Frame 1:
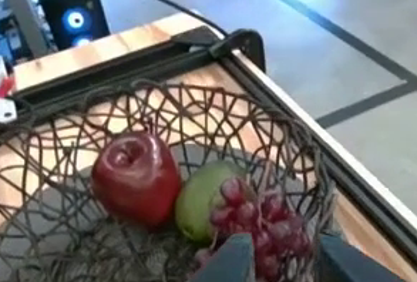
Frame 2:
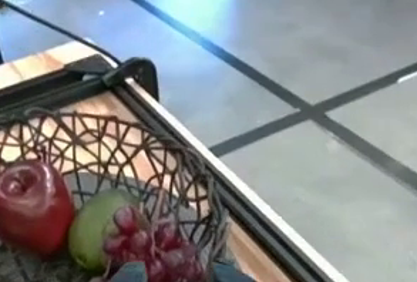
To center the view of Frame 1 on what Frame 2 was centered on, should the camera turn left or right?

right

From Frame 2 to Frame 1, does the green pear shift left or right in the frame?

right

